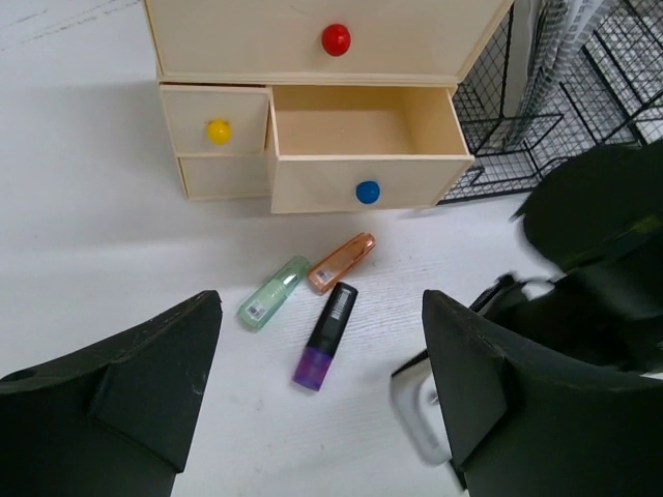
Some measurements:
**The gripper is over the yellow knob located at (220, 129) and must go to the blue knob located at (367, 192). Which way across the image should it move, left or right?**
Right

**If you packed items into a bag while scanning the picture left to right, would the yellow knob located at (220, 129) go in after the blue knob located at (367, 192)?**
No

